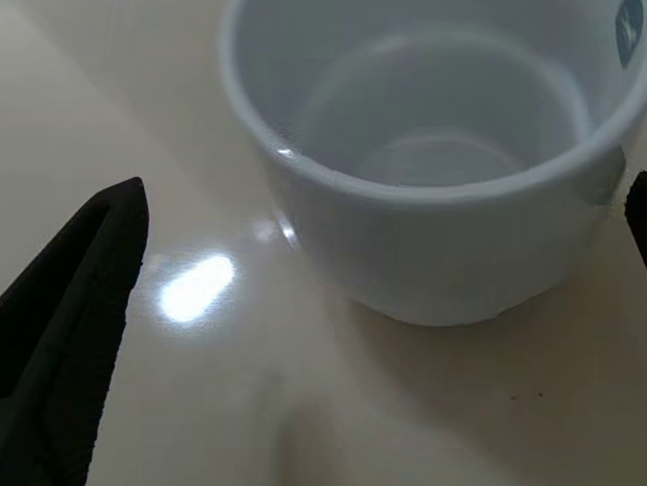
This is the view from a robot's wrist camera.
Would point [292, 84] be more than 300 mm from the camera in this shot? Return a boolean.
False
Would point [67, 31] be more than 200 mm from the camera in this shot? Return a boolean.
True
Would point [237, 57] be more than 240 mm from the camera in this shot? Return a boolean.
False
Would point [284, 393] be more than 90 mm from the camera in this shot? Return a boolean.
True
